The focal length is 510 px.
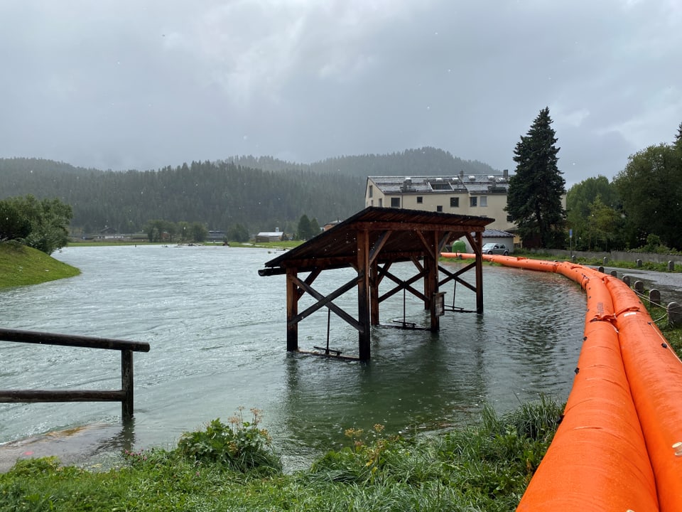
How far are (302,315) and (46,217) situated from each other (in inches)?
1925

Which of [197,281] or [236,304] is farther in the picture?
[197,281]

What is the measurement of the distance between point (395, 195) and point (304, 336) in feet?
175

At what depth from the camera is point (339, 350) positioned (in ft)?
40.9

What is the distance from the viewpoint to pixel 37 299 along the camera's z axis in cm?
2295

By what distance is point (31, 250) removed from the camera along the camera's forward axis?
36.1m

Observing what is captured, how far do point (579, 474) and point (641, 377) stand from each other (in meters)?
3.57

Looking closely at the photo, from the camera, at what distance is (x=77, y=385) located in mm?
10516

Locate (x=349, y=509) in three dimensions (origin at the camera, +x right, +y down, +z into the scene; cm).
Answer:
(7, 209, 416)

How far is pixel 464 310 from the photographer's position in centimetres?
1855

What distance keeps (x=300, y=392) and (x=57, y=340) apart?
4432 mm

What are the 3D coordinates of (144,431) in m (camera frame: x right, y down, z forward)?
(-2.95, 2.63, 7.58)

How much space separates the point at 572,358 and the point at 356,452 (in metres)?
7.60

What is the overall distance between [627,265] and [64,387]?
108ft

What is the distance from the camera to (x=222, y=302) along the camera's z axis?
74.5ft

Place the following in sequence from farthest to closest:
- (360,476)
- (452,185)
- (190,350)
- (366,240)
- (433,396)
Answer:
(452,185) → (190,350) → (366,240) → (433,396) → (360,476)

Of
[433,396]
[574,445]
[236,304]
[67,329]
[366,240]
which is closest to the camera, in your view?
[574,445]

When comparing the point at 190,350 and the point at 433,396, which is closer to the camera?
the point at 433,396

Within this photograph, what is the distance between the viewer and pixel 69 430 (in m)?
7.58

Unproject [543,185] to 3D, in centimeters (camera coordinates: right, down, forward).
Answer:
(1960, -678, 4897)

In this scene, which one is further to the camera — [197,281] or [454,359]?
[197,281]

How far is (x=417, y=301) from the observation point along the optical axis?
21.8m

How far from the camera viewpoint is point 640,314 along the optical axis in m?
11.0
